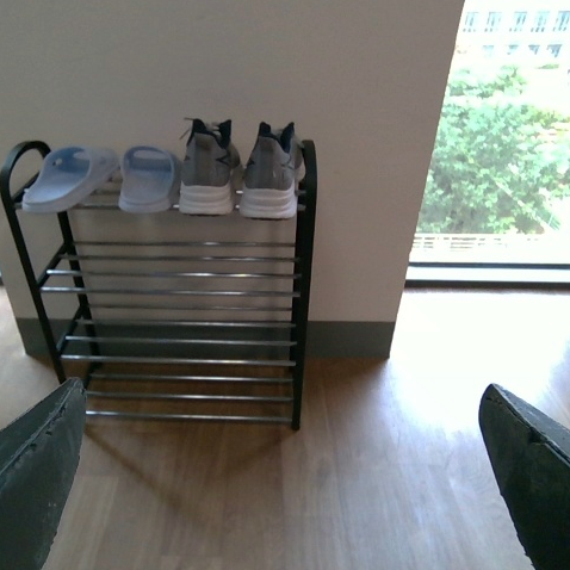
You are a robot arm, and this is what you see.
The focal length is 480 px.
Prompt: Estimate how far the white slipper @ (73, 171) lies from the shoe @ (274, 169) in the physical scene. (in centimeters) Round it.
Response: 32 centimeters

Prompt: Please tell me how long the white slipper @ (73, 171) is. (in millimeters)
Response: 162 millimeters

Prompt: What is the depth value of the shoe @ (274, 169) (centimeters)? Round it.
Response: 69 centimeters

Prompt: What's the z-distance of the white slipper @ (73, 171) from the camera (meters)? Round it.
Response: 0.74 meters

